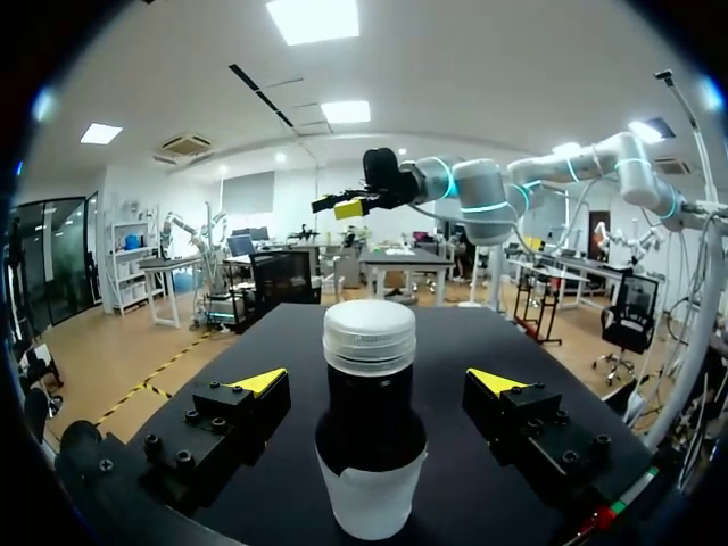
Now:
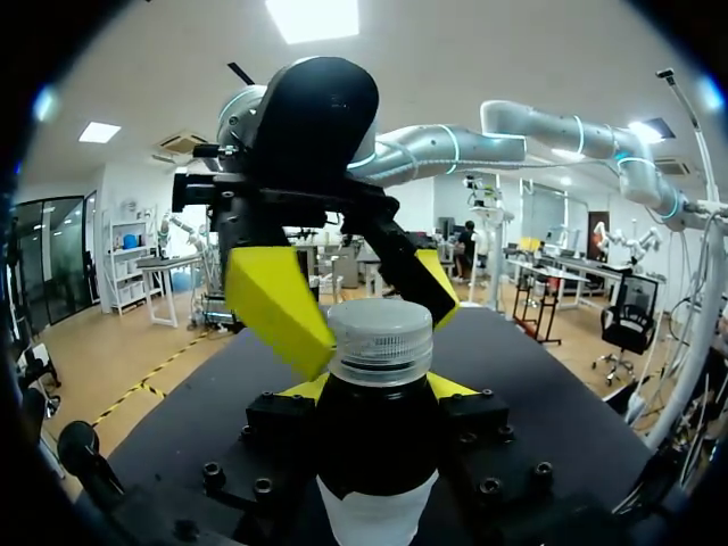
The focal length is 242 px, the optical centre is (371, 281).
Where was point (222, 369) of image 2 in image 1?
[227, 367]
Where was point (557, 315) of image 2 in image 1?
[558, 315]
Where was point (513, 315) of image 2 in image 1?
[514, 315]
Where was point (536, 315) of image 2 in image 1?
[537, 315]
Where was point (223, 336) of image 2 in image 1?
[225, 336]
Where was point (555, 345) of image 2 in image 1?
[556, 344]
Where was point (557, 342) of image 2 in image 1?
[558, 342]
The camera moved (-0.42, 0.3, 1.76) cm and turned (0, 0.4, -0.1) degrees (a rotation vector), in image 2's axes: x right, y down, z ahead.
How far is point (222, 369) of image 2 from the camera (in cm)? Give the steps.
Match in image 1: (227, 367)
Lens distortion: too large to triangulate
Depth by eye ~ 33.9 cm
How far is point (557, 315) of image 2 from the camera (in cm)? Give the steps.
Match in image 1: (558, 315)
Lens distortion: too large to triangulate
Depth by eye ~ 289.7 cm
